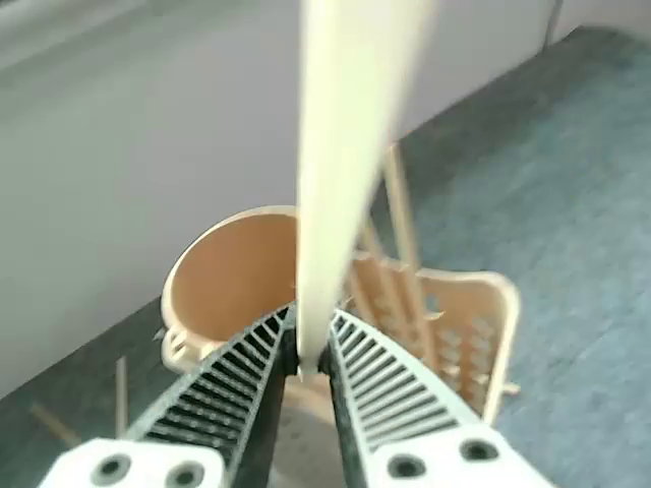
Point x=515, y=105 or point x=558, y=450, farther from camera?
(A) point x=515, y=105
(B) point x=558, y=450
A
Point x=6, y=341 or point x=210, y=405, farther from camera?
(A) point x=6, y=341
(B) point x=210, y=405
A
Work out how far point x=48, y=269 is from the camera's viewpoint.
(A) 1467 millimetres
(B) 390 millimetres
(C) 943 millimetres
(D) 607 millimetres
B
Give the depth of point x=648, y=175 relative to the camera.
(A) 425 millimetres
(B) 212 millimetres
A
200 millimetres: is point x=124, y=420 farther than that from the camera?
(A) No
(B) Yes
B
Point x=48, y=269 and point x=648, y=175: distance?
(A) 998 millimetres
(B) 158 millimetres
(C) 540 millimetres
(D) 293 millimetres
C
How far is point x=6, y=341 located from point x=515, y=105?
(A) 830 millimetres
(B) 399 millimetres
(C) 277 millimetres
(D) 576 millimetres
D
